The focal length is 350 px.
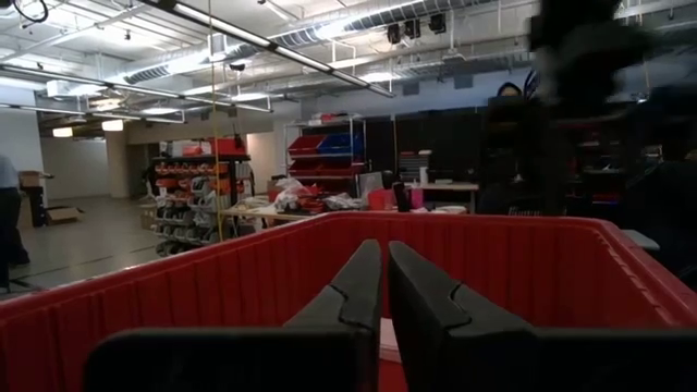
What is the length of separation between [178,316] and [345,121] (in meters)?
5.26

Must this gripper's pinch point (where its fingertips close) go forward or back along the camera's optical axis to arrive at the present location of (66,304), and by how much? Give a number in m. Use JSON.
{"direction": "forward", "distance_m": 0.168}

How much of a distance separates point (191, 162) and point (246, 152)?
0.48 meters

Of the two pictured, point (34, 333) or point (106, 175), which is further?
point (106, 175)

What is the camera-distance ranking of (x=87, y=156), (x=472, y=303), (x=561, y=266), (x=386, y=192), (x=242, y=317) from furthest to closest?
1. (x=87, y=156)
2. (x=386, y=192)
3. (x=561, y=266)
4. (x=242, y=317)
5. (x=472, y=303)

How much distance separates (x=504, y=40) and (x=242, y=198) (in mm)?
3855

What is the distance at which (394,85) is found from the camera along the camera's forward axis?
5.70m

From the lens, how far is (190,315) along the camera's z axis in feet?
1.24

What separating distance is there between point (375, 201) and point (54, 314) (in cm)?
251.0

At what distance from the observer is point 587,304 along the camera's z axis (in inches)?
18.46

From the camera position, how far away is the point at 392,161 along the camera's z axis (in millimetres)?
5355

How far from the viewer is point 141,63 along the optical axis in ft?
17.32

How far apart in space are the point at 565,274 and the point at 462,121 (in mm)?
4893

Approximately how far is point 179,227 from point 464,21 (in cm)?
409.2

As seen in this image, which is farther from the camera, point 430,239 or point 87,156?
point 87,156

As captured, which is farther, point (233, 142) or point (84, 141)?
point (84, 141)

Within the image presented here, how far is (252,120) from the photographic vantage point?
230.66 inches

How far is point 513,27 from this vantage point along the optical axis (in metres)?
4.21

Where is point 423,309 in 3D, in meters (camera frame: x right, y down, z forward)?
(0.014, 0.022, 0.068)

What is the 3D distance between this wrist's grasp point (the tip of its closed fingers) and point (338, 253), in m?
0.56

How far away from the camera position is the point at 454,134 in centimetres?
512.1

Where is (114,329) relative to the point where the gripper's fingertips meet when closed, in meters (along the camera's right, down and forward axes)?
(-0.219, 0.097, 0.200)

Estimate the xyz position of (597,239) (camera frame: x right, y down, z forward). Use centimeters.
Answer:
(30.1, 4.9, 42.7)

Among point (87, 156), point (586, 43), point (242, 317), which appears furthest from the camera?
point (87, 156)

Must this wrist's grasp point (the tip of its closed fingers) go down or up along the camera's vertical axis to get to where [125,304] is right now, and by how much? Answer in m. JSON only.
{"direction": "down", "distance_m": 0.077}

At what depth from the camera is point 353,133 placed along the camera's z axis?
534.4cm

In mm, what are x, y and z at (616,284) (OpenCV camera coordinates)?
(252, 81, 330)
